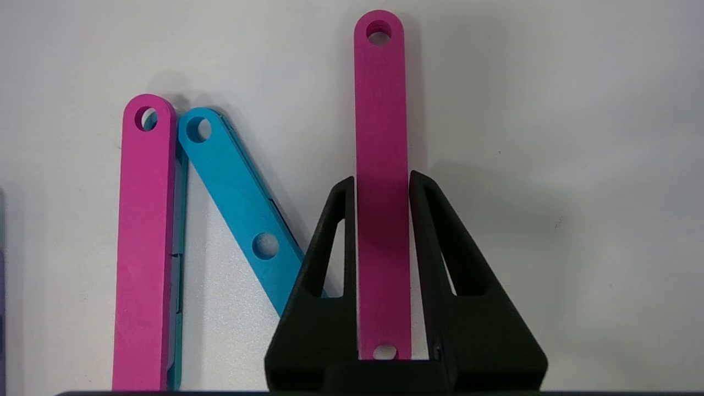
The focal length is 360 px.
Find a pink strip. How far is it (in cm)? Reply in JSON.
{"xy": [380, 59], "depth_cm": 12.6}
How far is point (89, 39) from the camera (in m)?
0.15
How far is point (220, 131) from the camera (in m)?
0.14
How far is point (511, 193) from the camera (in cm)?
12.9
